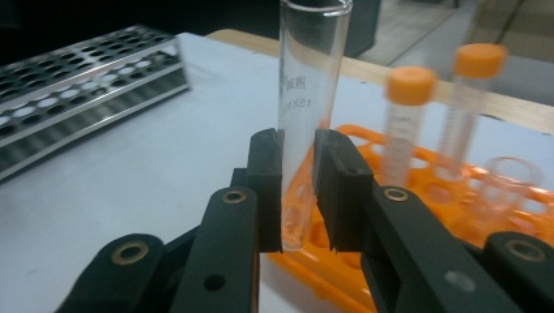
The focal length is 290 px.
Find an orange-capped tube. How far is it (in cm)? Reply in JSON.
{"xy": [480, 56], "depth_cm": 13.9}
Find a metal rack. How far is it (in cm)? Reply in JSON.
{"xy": [80, 86], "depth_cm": 31.5}
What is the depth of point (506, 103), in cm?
36.6
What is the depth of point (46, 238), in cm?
23.1
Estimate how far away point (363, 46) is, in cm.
190.2
